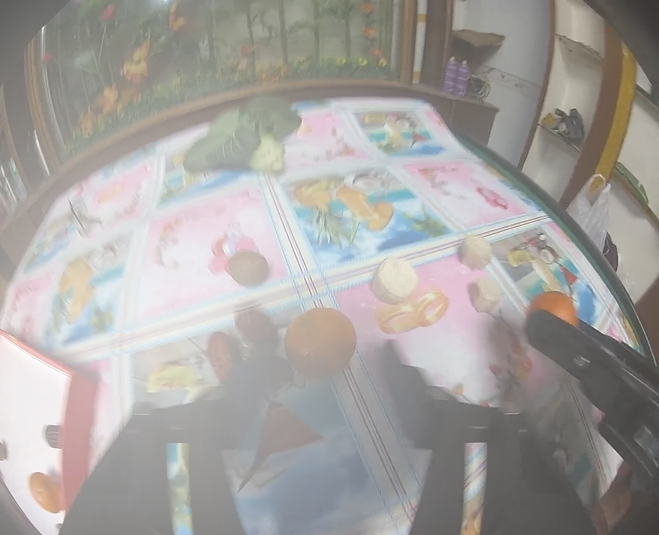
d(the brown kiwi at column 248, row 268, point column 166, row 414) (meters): 0.10
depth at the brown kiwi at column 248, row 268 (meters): 0.15
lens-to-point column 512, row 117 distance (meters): 0.89
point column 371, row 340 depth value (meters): 0.14
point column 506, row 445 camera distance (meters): 0.05
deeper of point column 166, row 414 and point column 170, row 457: point column 170, row 457
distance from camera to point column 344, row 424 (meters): 0.11
